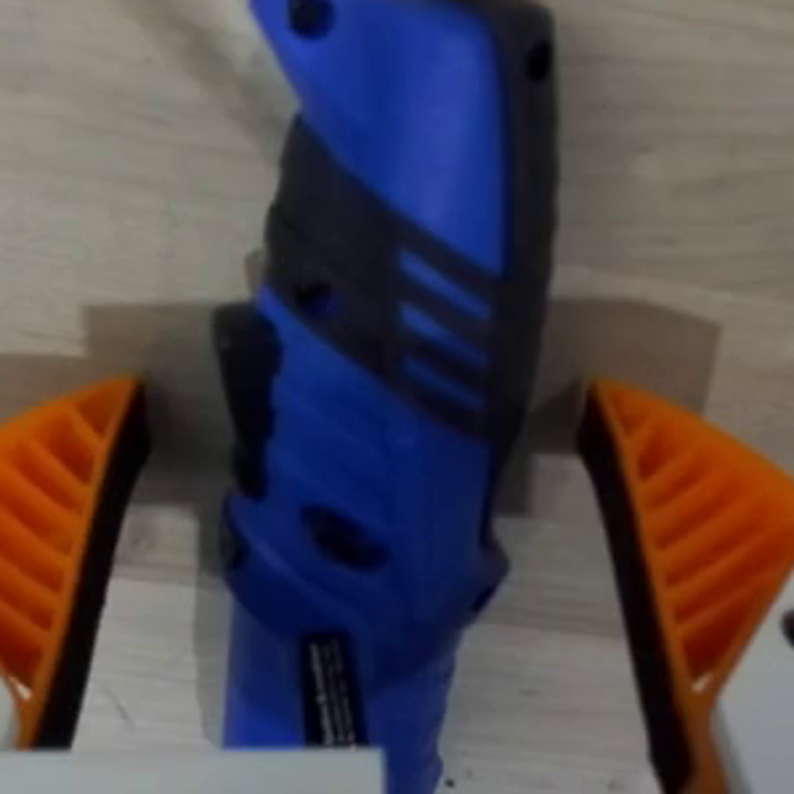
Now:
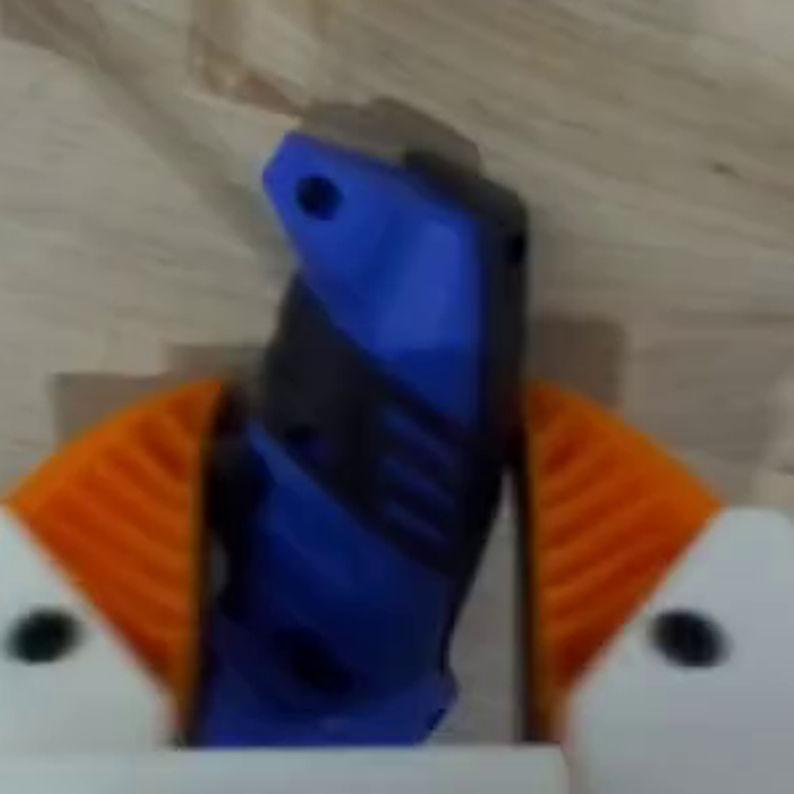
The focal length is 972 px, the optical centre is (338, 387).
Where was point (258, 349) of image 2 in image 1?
[265, 207]
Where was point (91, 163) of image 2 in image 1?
[71, 15]
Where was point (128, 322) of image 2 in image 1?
[130, 194]
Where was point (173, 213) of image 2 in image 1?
[166, 66]
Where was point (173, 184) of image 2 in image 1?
[162, 32]
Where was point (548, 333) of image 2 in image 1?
[587, 170]
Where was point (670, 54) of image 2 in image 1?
out of view
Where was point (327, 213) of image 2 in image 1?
[321, 32]
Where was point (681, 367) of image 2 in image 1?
[740, 200]
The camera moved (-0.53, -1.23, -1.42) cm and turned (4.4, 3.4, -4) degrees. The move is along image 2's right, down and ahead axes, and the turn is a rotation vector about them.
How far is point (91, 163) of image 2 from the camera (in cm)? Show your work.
Same point in image 1: (71, 15)
Lens distortion: small
Corrected for the turn = (71, 15) rotated by (-4.4, -3.4, 4) degrees = (40, 73)
Disparity in y = 73 - 163 = -90 px
Pixels from centre = 73 - 387 = -314 px
Depth = (focal length * move down - pixels from centre * move ahead) / disparity = (972 * (-1.23) - (-314) * (-1.42)) / (-90) = (-1195.56 - 445.88) / (-90) = -1641.44 / (-90) = 18.2 cm
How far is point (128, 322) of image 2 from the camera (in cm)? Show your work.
Same point in image 1: (130, 194)
Lens distortion: small
Corrected for the turn = (130, 194) rotated by (-4.4, -3.4, 4) degrees = (83, 252)
Disparity in y = 252 - 322 = -70 px
Pixels from centre = 252 - 387 = -135 px
Depth = (focal length * move down - pixels from centre * move ahead) / disparity = (972 * (-1.23) - (-135) * (-1.42)) / (-70) = (-1195.56 - 191.7) / (-70) = -1387.26 / (-70) = 19.8 cm
